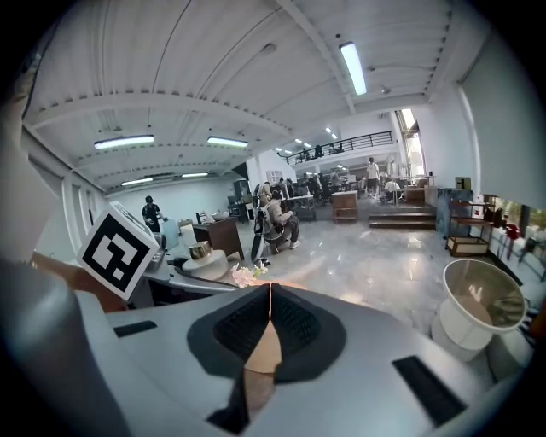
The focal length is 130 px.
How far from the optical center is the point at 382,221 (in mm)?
2214

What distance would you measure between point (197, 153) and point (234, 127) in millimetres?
1559

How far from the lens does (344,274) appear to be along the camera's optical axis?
1.251 meters

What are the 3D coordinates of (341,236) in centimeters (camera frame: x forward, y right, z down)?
(221.2, 128.2, 30.4)

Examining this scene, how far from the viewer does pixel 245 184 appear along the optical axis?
16.438 ft

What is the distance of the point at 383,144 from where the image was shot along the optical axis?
117.51 inches

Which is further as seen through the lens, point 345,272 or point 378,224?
point 378,224

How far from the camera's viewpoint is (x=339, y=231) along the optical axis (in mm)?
2460

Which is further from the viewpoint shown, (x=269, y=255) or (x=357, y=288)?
(x=269, y=255)

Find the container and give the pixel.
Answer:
[200,255]

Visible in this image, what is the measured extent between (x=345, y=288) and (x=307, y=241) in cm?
133.5

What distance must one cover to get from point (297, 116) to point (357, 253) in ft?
10.597

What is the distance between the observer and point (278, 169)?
185.68 inches

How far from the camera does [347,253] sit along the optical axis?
65.22 inches

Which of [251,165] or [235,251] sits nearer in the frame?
[235,251]

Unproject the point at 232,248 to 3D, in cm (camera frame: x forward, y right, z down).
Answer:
(186.5, -60.1, 42.6)

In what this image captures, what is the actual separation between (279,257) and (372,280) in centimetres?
128.4

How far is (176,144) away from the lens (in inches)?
101.01
